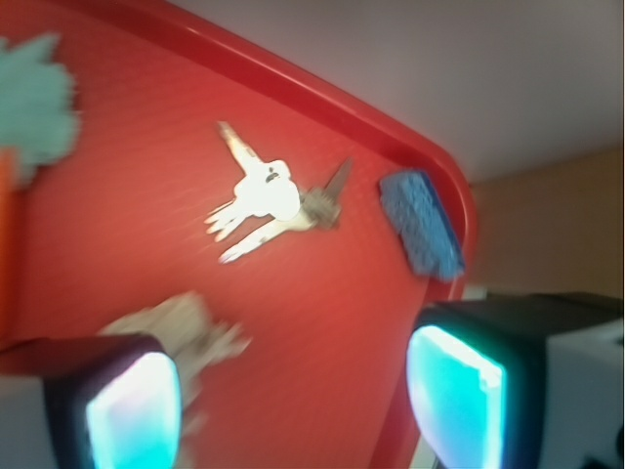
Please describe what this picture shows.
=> The picture shows a tray holding several assorted objects, viewed from above, with two glowing gripper fingers at the bottom of the frame.
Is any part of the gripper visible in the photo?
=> Yes, at the lower edge.
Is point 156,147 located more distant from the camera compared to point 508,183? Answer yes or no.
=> no
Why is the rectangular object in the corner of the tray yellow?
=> It is blue, not yellow.
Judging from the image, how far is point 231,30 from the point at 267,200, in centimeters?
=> 9.9 cm
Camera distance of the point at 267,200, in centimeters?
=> 18.7 cm
